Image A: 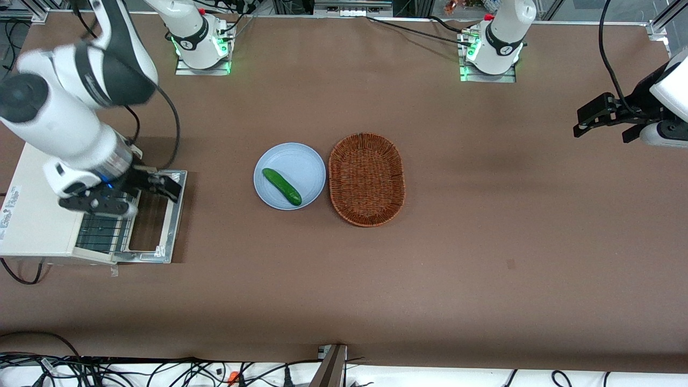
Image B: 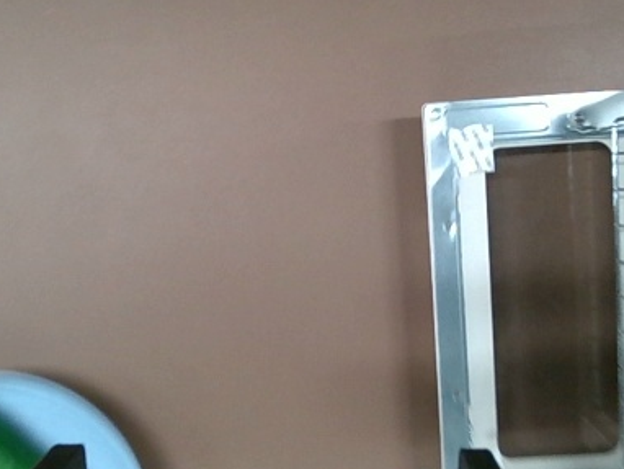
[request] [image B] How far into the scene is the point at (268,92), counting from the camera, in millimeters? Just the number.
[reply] 473
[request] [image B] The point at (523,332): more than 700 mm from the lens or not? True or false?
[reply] False.
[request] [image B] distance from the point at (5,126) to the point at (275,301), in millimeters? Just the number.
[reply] 243
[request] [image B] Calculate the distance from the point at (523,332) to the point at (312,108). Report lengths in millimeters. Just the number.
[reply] 235
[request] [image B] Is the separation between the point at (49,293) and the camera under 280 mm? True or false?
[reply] False.
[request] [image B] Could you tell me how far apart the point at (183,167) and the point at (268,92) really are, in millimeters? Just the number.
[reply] 85
